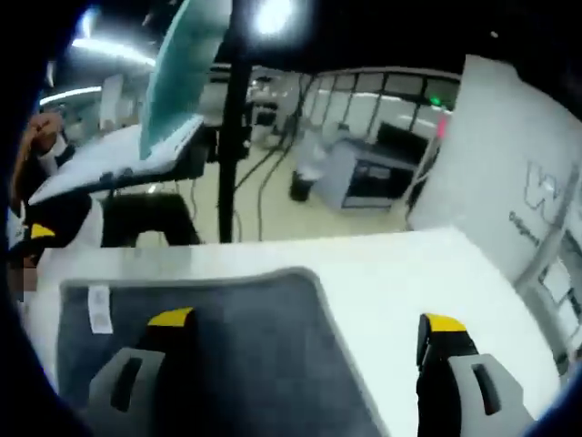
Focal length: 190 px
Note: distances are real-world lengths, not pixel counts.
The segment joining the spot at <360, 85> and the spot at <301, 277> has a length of four hundred fifty-eight centimetres.
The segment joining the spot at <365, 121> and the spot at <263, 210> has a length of three hundred seven centimetres.
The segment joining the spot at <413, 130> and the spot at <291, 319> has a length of three hundred forty-seven centimetres.
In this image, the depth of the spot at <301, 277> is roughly twenty-four centimetres.
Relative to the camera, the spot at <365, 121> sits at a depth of three hundred forty-four centimetres.
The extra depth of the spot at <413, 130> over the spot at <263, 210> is seventy-three centimetres.
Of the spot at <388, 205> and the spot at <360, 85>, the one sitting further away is the spot at <360, 85>.
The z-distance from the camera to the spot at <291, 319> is nineteen centimetres.
